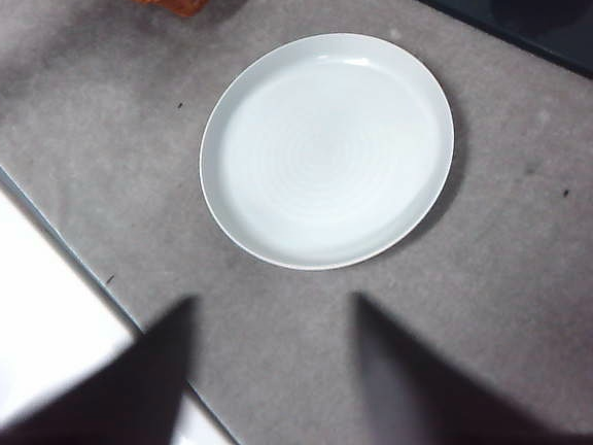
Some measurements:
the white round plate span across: 7.2 inches
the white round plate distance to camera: 13.7 inches
